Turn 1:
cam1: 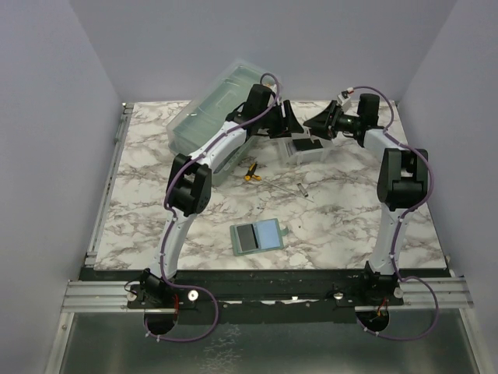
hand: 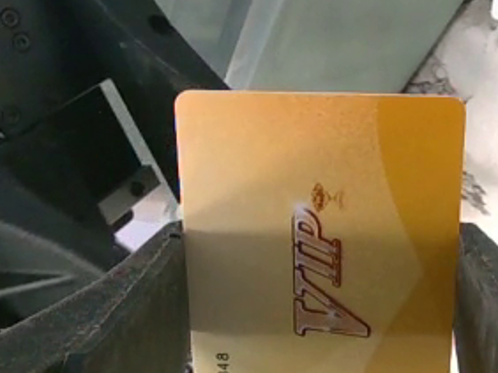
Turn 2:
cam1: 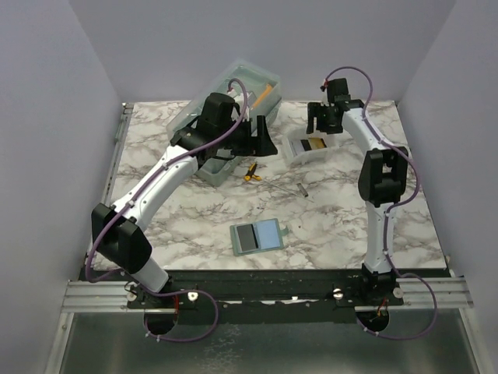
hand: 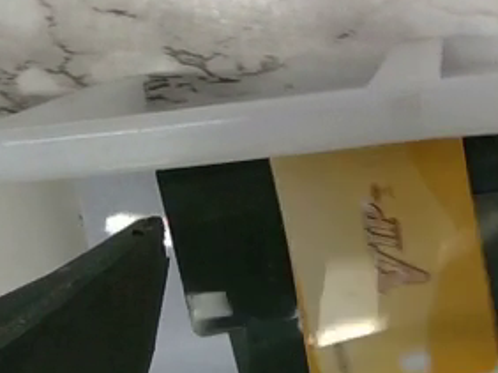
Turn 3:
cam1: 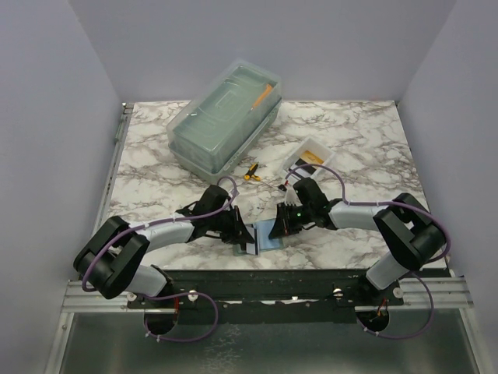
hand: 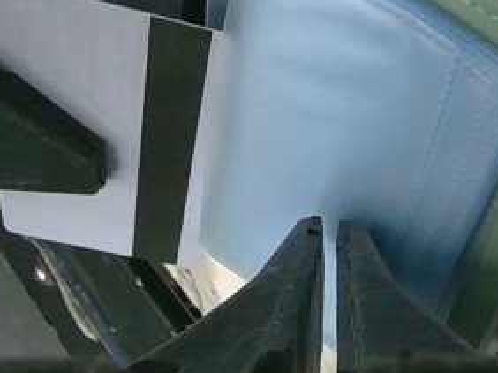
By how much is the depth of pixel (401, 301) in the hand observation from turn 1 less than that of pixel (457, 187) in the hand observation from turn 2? 1.1 inches
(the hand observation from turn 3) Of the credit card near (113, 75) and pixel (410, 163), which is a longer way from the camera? the credit card near (113, 75)
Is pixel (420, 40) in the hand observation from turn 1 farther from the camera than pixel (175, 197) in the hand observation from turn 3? yes
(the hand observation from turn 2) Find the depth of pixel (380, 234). 6.6 inches
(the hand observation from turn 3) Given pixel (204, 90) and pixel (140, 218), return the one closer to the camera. pixel (204, 90)
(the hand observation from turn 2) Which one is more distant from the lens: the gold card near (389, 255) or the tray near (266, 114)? the gold card
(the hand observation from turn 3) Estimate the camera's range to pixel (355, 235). 5.2 inches
